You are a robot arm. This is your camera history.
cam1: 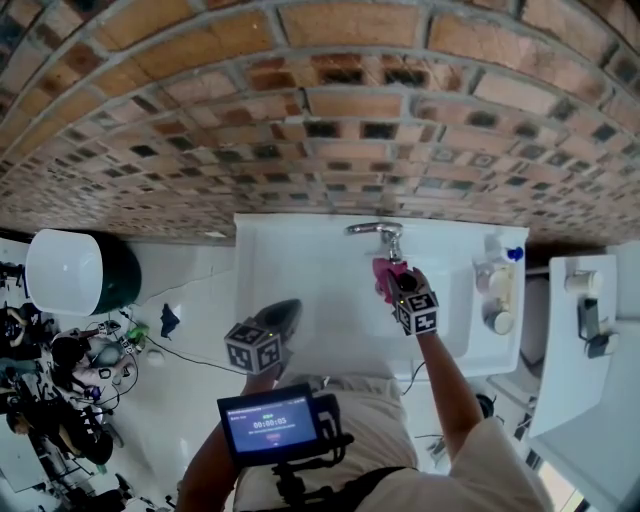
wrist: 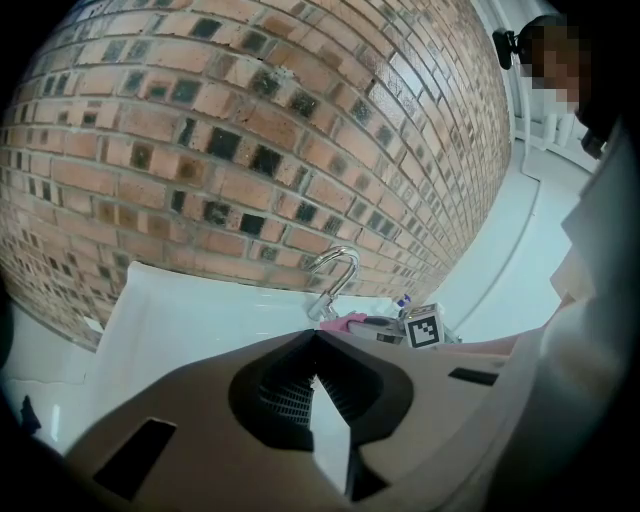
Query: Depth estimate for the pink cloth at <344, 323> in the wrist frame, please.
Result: 13.2 inches
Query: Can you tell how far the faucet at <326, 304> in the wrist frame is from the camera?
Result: 16.8 inches
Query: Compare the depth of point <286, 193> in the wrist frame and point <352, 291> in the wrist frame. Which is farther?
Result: point <352, 291> in the wrist frame
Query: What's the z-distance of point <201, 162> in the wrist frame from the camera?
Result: 7.6 inches
